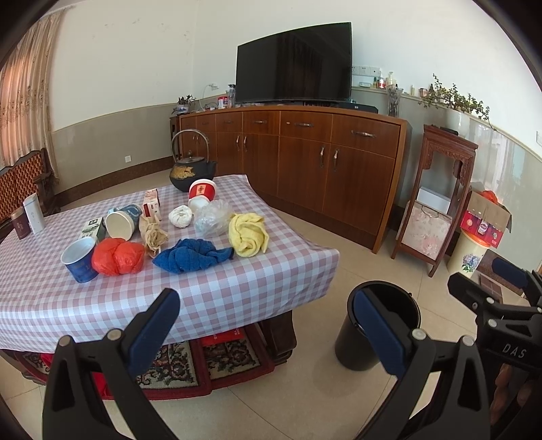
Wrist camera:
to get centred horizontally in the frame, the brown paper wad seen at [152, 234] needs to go right.
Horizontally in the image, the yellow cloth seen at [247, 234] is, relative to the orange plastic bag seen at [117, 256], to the right.
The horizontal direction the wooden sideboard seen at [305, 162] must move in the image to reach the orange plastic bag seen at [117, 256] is left.
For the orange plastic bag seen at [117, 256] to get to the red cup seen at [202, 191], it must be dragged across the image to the right.
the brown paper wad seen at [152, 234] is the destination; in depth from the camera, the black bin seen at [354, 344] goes closer
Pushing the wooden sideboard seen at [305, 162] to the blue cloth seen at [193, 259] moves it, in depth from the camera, closer
